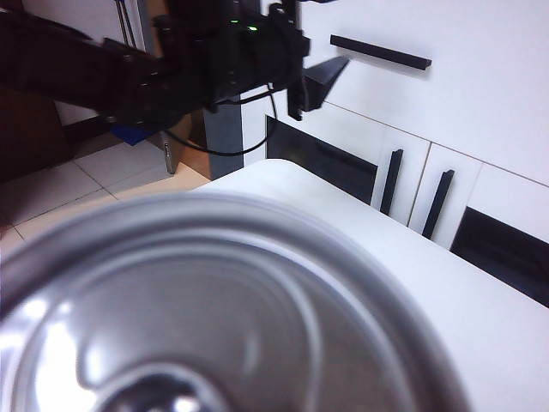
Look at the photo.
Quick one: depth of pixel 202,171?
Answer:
about 81.7 in
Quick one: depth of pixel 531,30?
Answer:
about 15.4 in
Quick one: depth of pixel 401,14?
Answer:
about 18.9 in
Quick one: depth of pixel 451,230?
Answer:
about 22.1 in
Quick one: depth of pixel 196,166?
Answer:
about 82.9 in
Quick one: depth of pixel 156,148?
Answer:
about 90.4 in
